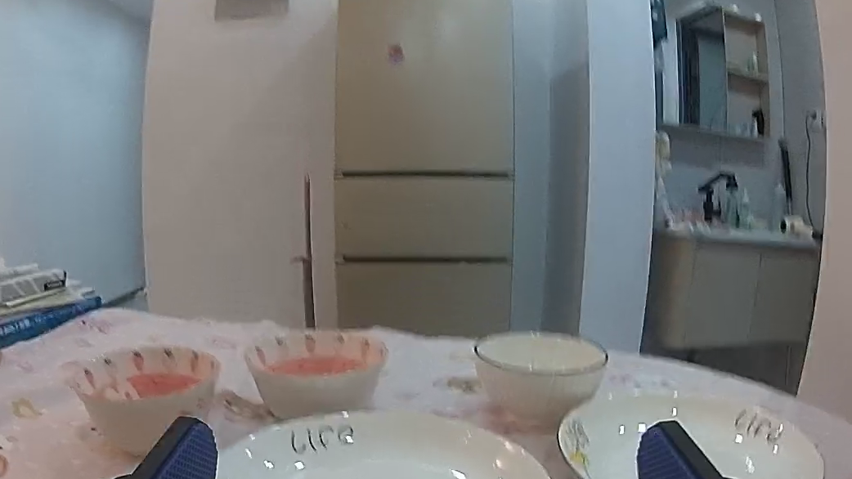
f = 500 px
To fit around the white bowl, the fingers should spread 10 centimeters.
The white bowl has a depth from the camera of 37 centimeters.
